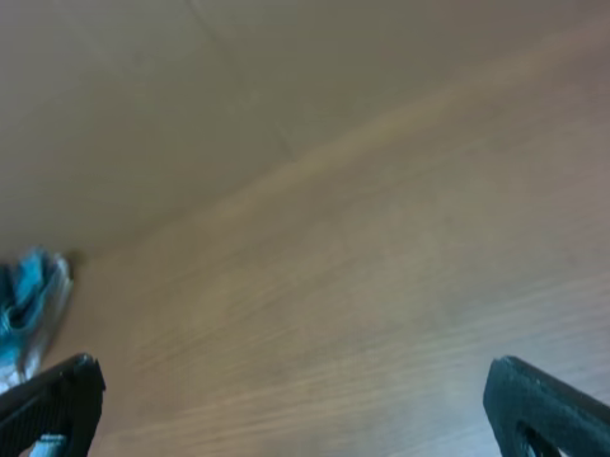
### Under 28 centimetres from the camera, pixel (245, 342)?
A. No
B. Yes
A

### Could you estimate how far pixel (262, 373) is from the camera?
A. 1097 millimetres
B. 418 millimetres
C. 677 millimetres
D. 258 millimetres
B

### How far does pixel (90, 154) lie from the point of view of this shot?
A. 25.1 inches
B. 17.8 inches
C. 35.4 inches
A

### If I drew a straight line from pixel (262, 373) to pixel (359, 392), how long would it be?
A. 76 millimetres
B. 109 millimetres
B

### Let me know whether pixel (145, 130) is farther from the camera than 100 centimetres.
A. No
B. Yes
A

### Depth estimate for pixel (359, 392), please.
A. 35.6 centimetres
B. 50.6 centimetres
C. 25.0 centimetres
A

